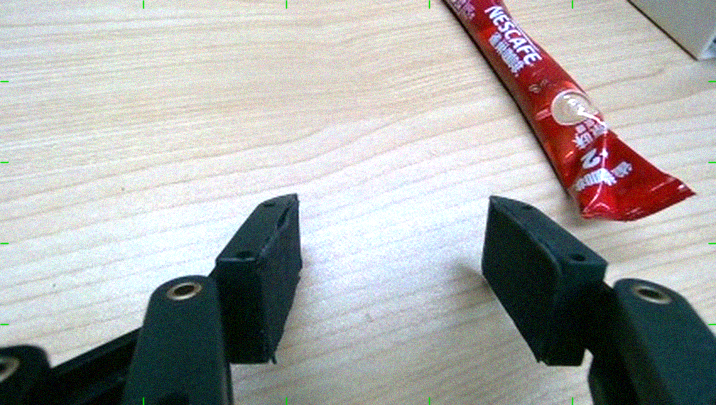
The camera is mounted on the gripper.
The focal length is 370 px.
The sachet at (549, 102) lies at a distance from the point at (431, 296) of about 8.5 cm.
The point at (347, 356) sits 10.0 cm from the camera.
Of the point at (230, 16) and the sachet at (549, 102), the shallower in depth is the sachet at (549, 102).
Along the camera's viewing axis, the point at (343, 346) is 10.1 cm out.
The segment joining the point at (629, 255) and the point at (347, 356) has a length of 9.7 cm.
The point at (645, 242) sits 12.2 cm from the camera.
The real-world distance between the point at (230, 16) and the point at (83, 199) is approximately 10.5 cm.
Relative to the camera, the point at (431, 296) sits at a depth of 10.9 cm.
